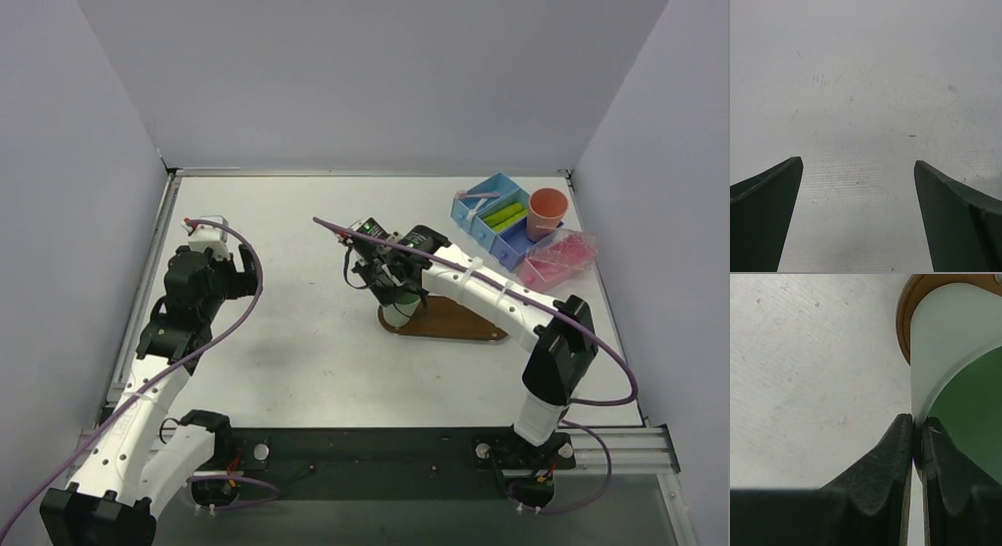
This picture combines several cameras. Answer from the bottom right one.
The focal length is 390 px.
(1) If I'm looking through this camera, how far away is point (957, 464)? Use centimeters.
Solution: About 9.1 cm.
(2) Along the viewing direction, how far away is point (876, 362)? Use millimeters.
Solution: It's roughly 294 mm from the lens.
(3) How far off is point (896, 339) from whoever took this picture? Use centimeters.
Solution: 28.3 cm.
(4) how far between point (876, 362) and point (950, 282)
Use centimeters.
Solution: About 8.6 cm.
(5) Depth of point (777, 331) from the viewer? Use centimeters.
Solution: About 28.4 cm from the camera.
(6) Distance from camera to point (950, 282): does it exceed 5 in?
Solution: yes
